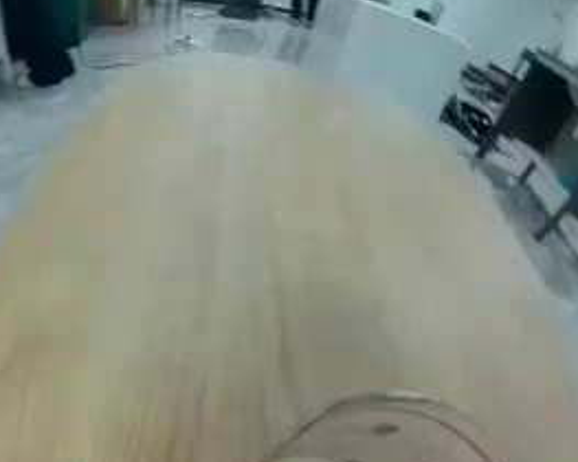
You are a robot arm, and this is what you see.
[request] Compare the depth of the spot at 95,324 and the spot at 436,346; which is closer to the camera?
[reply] the spot at 95,324
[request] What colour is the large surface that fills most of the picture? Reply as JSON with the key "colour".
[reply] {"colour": "light tan"}
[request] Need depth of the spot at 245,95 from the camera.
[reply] 44.1 cm
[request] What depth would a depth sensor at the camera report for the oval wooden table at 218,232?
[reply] 22.8 cm
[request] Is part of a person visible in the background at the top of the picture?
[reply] Yes, their lower legs.
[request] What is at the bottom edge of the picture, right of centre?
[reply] A curved, see-through rounded object
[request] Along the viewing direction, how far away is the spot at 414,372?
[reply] 19.0 cm
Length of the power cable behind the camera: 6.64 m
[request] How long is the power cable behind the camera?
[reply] The power cable behind the camera is 6.64 m long.
